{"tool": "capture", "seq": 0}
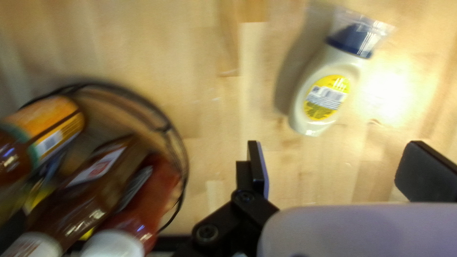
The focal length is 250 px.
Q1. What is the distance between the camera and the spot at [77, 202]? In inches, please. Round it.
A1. Estimated at 9 inches.

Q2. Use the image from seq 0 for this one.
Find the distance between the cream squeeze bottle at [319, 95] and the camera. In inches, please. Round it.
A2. I'd estimate 12 inches.

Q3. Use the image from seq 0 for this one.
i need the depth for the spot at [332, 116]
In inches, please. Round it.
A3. About 12 inches from the camera.

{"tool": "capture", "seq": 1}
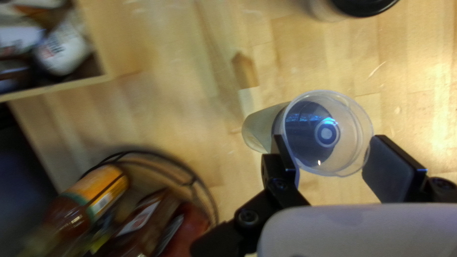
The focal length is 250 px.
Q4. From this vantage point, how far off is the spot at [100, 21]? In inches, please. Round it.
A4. It's 13 inches away.

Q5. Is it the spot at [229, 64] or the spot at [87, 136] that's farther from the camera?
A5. The spot at [87, 136], it's more distant.

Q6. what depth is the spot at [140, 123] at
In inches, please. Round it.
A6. Close to 15 inches.

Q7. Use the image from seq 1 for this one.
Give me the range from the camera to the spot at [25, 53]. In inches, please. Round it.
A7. Close to 12 inches.

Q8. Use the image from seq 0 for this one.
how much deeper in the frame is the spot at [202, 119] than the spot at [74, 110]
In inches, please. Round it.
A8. Roughly 2 inches.

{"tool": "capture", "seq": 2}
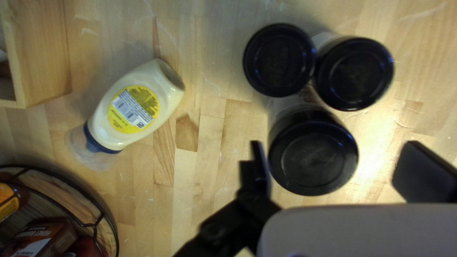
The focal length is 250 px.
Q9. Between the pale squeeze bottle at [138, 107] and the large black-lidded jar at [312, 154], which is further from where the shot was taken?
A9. My answer is the pale squeeze bottle.

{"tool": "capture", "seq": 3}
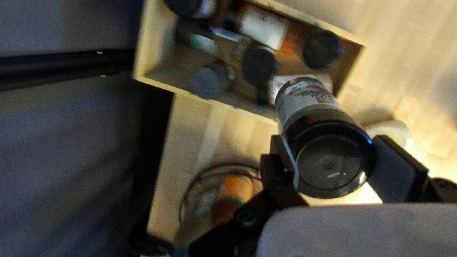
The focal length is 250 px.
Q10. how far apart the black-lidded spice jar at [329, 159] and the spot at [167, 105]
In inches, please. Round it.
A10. ~30 inches

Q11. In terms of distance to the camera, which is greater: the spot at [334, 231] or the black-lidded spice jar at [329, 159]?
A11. That would be the black-lidded spice jar at [329, 159].

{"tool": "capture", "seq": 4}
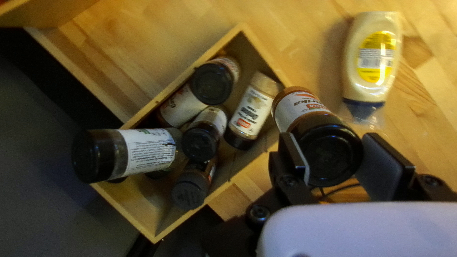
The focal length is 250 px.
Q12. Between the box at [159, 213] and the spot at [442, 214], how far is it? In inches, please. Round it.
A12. 14 inches

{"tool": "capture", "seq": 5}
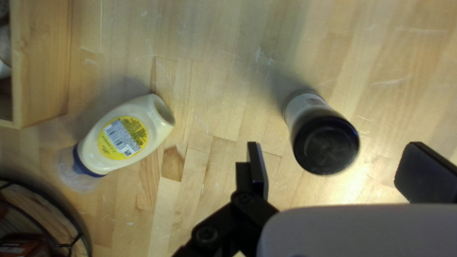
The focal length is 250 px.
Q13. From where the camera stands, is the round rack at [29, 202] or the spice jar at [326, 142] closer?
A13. That would be the spice jar.

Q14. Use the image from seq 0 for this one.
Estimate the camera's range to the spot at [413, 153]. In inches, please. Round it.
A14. It's 5 inches away.

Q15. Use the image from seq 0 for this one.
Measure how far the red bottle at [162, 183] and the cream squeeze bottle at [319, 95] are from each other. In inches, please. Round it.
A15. About 8 inches.

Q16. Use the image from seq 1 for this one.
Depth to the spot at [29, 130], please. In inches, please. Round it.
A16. 17 inches, roughly.

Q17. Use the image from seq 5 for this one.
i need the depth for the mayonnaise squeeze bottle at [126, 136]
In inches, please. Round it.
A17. The mayonnaise squeeze bottle at [126, 136] sits about 10 inches away.

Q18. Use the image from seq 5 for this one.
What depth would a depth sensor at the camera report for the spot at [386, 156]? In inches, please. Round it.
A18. Depth: 11 inches.

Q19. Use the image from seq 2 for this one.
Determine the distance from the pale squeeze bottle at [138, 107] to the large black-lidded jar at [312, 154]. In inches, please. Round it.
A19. Estimated: 7 inches.

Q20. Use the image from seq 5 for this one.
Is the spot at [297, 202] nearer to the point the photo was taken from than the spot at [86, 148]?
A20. No.

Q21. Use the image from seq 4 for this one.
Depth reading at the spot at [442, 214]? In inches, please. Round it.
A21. The camera is 3 inches from the spot at [442, 214].

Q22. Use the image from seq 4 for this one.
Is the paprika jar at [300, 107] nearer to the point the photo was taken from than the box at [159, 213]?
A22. Yes.

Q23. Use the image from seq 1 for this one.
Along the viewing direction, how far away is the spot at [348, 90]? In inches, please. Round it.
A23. 12 inches from the camera.

